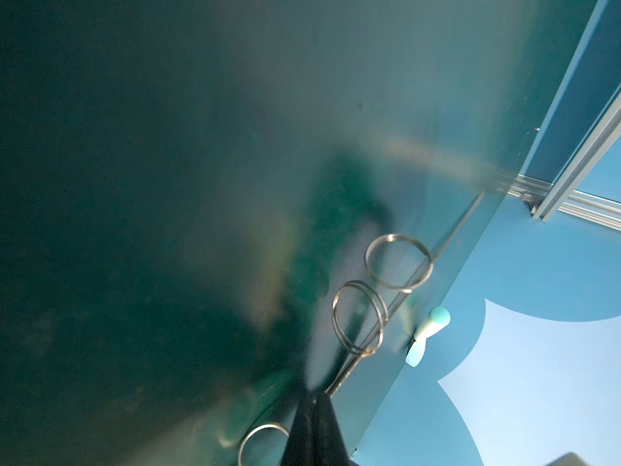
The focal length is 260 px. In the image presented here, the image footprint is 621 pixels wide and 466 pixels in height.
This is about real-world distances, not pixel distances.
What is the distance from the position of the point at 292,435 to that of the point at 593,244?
75.3 centimetres

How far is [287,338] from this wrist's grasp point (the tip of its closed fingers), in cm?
2.5

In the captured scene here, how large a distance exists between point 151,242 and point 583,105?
0.599m

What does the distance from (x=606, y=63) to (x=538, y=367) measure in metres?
0.492

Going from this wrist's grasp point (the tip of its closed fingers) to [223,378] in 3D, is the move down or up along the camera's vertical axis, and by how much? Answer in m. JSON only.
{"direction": "up", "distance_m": 0.020}

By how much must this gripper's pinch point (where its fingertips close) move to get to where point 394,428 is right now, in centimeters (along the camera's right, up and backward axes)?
(19.7, -36.4, -47.8)

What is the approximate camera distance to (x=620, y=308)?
1.596 feet

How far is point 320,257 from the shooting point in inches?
3.40

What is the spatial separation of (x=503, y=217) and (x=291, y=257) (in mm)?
699

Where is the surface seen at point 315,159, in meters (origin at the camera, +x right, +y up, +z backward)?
(0.001, 0.016, -0.065)

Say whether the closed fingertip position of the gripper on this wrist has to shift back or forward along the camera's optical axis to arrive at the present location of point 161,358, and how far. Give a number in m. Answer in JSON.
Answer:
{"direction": "back", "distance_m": 0.036}

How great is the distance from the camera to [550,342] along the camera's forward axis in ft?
1.679

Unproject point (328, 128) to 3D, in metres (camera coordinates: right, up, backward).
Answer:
(0.004, 0.023, -0.064)

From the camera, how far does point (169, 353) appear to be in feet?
0.178

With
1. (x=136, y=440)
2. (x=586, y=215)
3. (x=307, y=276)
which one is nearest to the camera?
(x=136, y=440)

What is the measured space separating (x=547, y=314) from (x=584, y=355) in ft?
0.284

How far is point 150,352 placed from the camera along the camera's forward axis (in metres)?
0.051

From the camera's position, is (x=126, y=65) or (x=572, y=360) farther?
(x=572, y=360)

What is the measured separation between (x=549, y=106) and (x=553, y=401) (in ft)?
1.666

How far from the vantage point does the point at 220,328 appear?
63 mm

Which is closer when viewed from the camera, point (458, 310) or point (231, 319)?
point (231, 319)

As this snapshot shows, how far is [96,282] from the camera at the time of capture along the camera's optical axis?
3.9cm

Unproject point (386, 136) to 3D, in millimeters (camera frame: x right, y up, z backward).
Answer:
(24, 28, -86)

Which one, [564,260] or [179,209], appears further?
[564,260]

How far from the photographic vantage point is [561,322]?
51.5cm

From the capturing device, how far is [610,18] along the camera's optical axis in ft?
1.062

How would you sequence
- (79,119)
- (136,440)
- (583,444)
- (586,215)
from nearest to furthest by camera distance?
(79,119) → (136,440) → (583,444) → (586,215)
